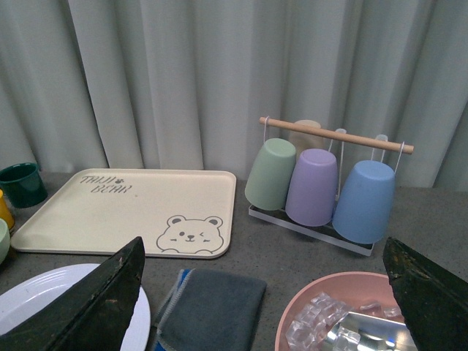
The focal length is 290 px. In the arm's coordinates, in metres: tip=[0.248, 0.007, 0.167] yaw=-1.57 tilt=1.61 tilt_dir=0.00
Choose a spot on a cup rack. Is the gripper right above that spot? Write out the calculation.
Cup rack: at (325, 233)
Spot straight below the gripper: below the image
Error right in the image ≈ 0.141 m
Error up in the image ≈ 0.321 m
Image right, in the arm's axes = (cos(yaw), sin(yaw)) = (cos(-1.57), sin(-1.57)) = (0.001, -1.000)
Image up, in the arm's axes = (-sin(yaw), cos(yaw)) = (1.000, 0.001)
Move = error right × image right + error up × image up = 0.141 × (0.001, -1.000) + 0.321 × (1.000, 0.001) = (0.321, -0.141) m
New position = tip + move = (0.248, 0.007) + (0.321, -0.141) = (0.569, -0.134) m
Distance to move = √(0.321² + (-0.141)²) = 0.351 m
Lined up (within 0.02 m)? 0.351 ≥ 0.02, so no
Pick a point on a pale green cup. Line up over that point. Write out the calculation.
Pale green cup: at (267, 186)
Spot straight below the gripper: below the image
Error right in the image ≈ 0.040 m
Error up in the image ≈ 0.343 m
Image right, in the arm's axes = (cos(yaw), sin(yaw)) = (cos(-1.57), sin(-1.57)) = (0.001, -1.000)
Image up, in the arm's axes = (-sin(yaw), cos(yaw)) = (1.000, 0.001)
Move = error right × image right + error up × image up = 0.040 × (0.001, -1.000) + 0.343 × (1.000, 0.001) = (0.343, -0.040) m
New position = tip + move = (0.248, 0.007) + (0.343, -0.040) = (0.591, -0.033) m
Distance to move = √(0.343² + (-0.040)²) = 0.345 m
Lined up before moving (within 0.02 m)? 0.345 ≥ 0.02, so no
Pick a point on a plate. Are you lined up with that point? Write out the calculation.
Plate: at (30, 296)
Spot straight below the gripper: below the image
Error right in the image ≈ -0.291 m
Error up in the image ≈ 0.192 m
Image right, in the arm's axes = (cos(yaw), sin(yaw)) = (cos(-1.57), sin(-1.57)) = (0.001, -1.000)
Image up, in the arm's axes = (-sin(yaw), cos(yaw)) = (1.000, 0.001)
Move = error right × image right + error up × image up = -0.291 × (0.001, -1.000) + 0.192 × (1.000, 0.001) = (0.192, 0.291) m
New position = tip + move = (0.248, 0.007) + (0.192, 0.291) = (0.440, 0.298) m
Distance to move = √(0.192² + 0.291²) = 0.349 m
Lined up (within 0.02 m)? 0.349 ≥ 0.02, so no
